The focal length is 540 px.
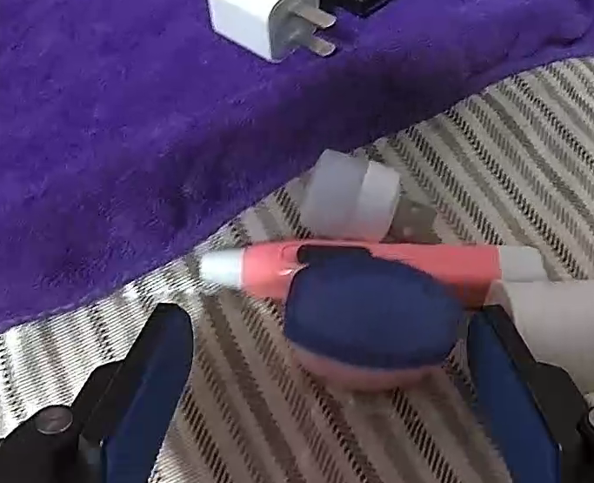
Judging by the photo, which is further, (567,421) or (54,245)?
(54,245)

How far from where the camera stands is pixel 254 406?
0.13 m

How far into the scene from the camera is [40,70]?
0.588 ft

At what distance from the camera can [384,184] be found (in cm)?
13.0

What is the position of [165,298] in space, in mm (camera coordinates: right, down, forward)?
(-35, 16, 140)

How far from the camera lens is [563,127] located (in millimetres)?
159

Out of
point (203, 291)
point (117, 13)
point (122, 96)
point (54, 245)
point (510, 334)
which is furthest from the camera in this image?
point (117, 13)

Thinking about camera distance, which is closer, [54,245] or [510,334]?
[510,334]

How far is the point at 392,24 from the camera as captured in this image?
7.06 inches

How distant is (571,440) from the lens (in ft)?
0.23

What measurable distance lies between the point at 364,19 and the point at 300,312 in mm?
124

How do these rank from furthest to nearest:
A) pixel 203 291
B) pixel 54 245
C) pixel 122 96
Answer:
pixel 122 96
pixel 203 291
pixel 54 245

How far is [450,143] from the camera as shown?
0.16 m

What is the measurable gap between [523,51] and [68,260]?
15.1 centimetres

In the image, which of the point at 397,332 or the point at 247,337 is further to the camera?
the point at 247,337

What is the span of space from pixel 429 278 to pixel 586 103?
0.11 m

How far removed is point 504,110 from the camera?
16.3 centimetres

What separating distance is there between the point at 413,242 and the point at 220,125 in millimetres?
61

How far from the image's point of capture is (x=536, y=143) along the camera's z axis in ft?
0.52

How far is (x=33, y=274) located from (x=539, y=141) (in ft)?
0.50

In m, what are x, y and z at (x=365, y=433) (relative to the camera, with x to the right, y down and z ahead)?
(0.016, 0.046, 0.122)

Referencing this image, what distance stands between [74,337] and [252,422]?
54 millimetres

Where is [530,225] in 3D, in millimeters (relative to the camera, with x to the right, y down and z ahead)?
(67, -3, 144)
